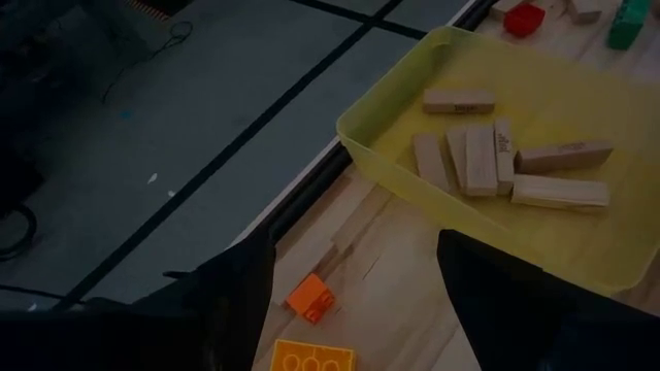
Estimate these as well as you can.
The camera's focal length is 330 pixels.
Input: How wide is the small orange brick from the gripper's point of view? Roughly is fine. Say it as you would aloud.
Output: Three centimetres.
